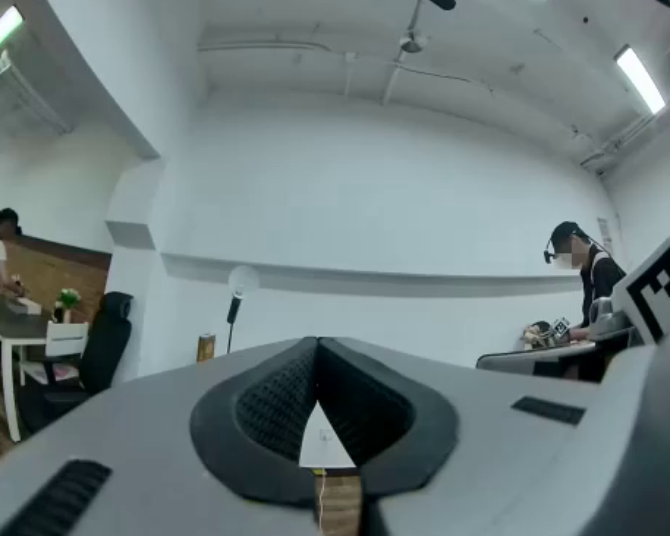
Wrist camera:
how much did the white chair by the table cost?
Can't tell the price of that chair from a photo.
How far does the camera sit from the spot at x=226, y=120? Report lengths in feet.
4.7 ft from the camera.
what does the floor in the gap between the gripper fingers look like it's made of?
It looks like wood, or something with a wood-plank finish.
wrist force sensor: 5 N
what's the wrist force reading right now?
The wrist force sensor reads 5 N.
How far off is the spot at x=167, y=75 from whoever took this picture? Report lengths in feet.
About 3.0 ft.
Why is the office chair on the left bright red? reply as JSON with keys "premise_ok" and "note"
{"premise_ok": false, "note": "The office chair on the left is black, not red."}
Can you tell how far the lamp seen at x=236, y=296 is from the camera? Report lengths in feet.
3.2 ft or so.
